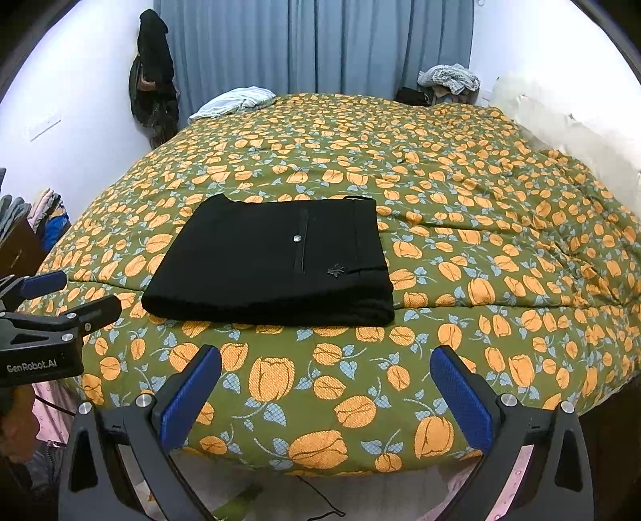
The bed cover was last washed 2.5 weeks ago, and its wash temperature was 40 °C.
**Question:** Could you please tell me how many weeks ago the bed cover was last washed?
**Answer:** 2.5 weeks ago

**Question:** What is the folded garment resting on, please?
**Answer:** It is resting on a bed with a patterned cover.

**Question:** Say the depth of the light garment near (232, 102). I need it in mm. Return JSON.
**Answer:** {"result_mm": 1090}

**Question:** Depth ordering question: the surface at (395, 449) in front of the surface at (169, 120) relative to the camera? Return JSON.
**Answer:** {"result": true}

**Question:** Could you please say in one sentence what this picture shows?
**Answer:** A folded black garment lies on a bed with a green and orange-yellow patterned cover, with gripper jaws visible at the bottom of the view.

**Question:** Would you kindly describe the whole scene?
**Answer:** The view shows a bedroom with a large bed under a green cover printed with orange-yellow shapes and bluish leaves, and a folded black garment with a zipper lies on it. Blue-grey curtains hang at the back, dark items hang on the white wall at the left, and a few bunched-up cloths sit at the far edge of the bed. Dark gripper parts with blue pads reach in from the bottom and left.

